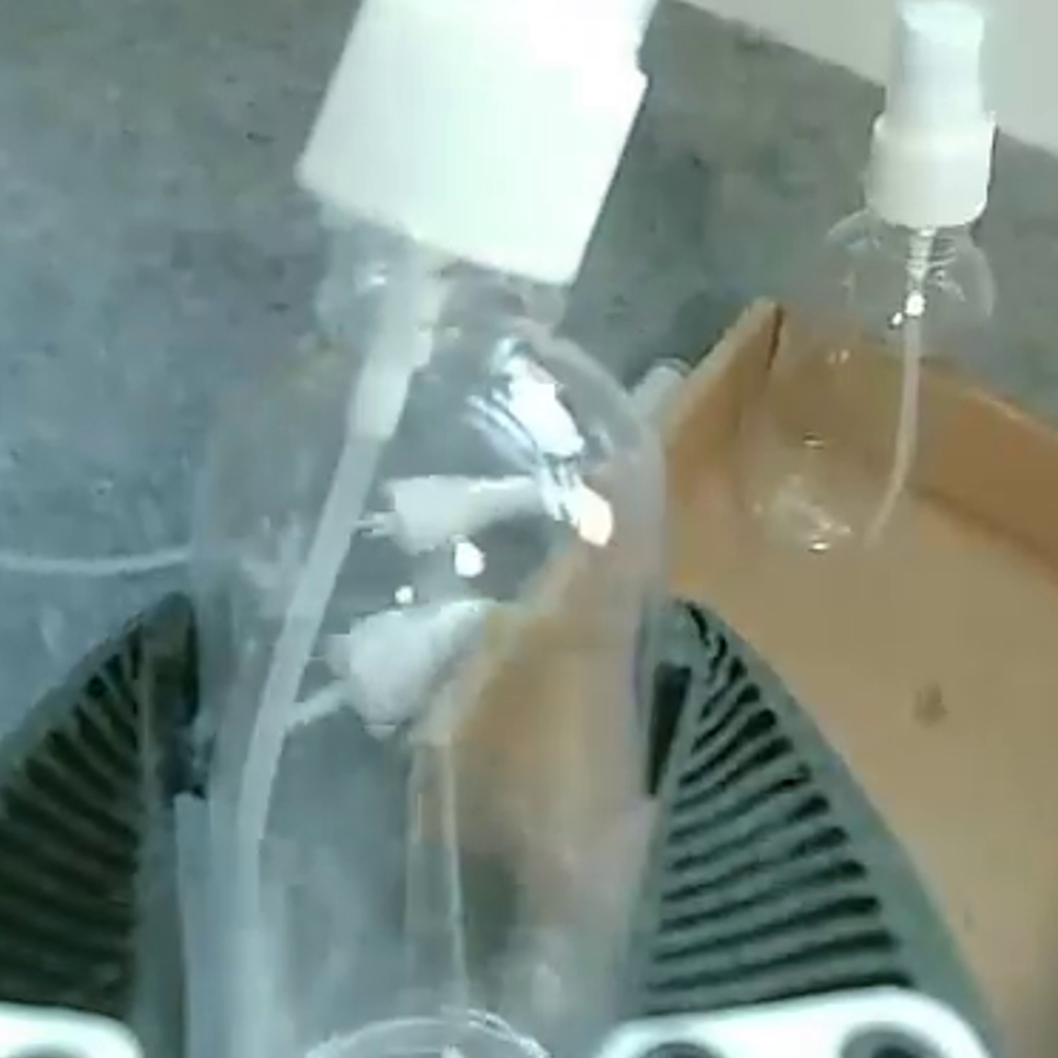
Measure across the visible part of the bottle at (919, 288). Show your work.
Actual size ≈ 3.9 cm
Edge pixels: (819, 250), (992, 316)
Size in the image = √((992 - 819)² + (316 - 250)²) = 185 px
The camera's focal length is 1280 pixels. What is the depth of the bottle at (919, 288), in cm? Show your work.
Depth = focal length · actual size / size in the image = 1280 · 3.9 / 185 = 27.0 cm
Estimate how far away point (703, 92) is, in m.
0.445
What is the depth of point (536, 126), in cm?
10.6
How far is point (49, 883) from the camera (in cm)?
8.7
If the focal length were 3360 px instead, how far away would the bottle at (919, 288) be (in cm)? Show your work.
Depth = focal length · actual size / size in the image = 3360 · 3.9 / 185 = 70.8 cm
